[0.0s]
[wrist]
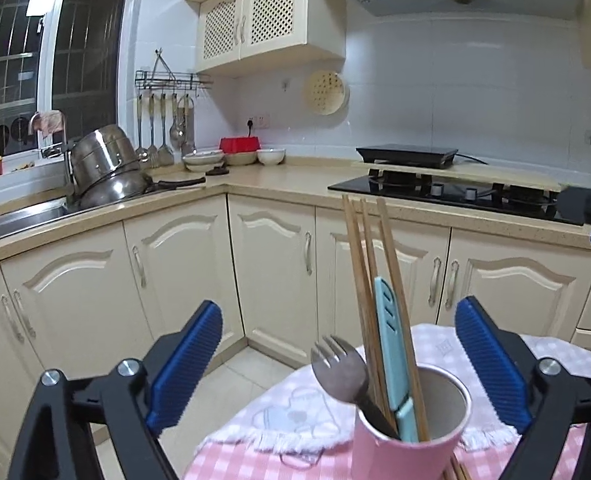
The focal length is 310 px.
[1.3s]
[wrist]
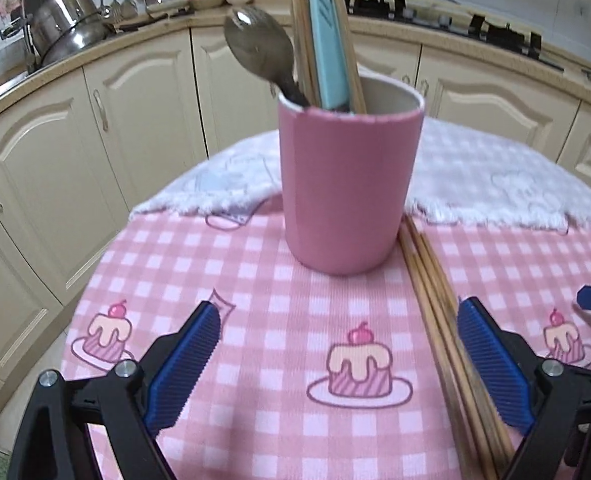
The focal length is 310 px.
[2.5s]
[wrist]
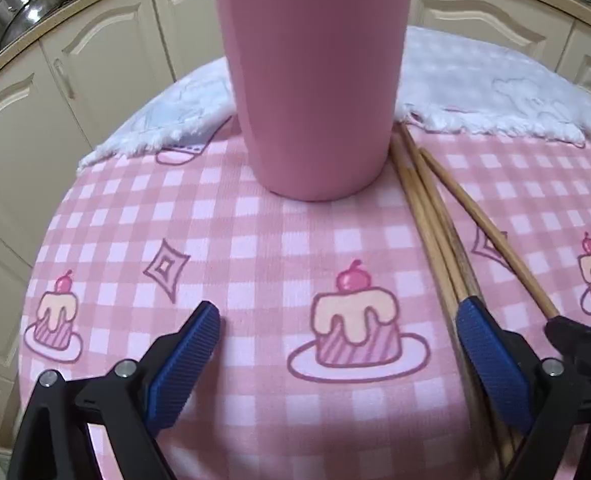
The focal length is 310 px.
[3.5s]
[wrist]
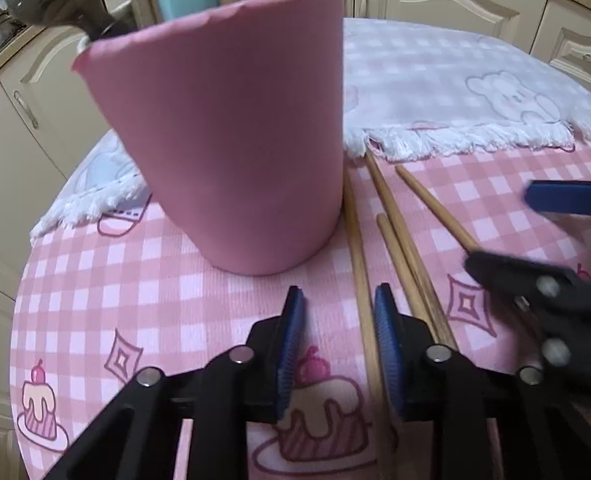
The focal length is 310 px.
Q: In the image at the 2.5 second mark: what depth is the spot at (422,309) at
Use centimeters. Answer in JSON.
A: {"estimate_cm": 12}
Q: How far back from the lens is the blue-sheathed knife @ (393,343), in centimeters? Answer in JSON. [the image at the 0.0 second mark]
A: {"estimate_cm": 21}
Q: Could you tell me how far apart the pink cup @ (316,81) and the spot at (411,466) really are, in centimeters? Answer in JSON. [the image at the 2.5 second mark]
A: {"estimate_cm": 15}
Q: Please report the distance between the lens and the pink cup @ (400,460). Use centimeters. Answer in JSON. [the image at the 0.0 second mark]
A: {"estimate_cm": 15}
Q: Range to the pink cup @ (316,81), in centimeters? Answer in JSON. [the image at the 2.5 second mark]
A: {"estimate_cm": 10}
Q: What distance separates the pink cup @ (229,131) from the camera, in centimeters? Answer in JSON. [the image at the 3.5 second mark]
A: {"estimate_cm": 7}
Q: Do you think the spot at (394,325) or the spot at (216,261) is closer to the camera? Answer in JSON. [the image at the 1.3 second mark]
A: {"estimate": "spot at (394,325)"}
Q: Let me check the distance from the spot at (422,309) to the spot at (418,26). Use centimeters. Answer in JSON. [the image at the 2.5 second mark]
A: {"estimate_cm": 69}
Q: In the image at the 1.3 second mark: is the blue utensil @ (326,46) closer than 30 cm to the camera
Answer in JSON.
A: {"estimate": true}
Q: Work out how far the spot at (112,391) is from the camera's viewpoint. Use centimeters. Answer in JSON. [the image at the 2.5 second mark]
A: {"estimate_cm": 7}
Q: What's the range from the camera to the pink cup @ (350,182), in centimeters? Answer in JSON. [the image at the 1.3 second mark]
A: {"estimate_cm": 15}
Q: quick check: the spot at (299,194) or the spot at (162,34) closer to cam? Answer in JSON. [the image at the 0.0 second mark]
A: {"estimate": "spot at (299,194)"}
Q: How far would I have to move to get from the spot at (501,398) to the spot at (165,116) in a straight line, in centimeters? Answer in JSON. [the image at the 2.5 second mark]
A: {"estimate_cm": 25}
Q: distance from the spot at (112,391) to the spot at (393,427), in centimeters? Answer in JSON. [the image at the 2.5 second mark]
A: {"estimate_cm": 9}
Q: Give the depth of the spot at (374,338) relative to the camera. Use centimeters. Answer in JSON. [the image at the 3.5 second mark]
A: {"estimate_cm": 12}
